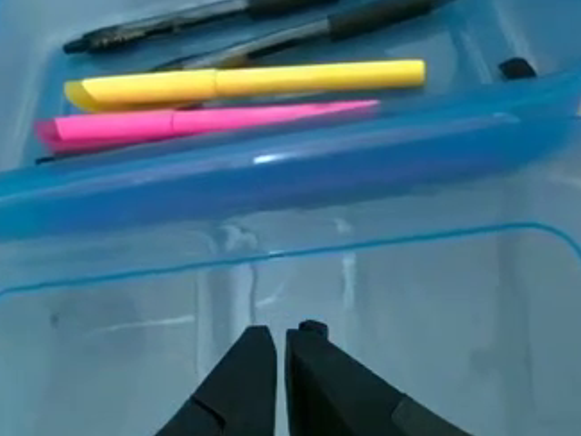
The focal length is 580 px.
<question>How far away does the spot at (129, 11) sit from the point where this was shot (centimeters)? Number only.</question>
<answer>29.3</answer>
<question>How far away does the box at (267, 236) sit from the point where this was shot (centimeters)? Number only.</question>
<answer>19.6</answer>
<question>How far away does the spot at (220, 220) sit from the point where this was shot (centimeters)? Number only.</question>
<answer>20.2</answer>
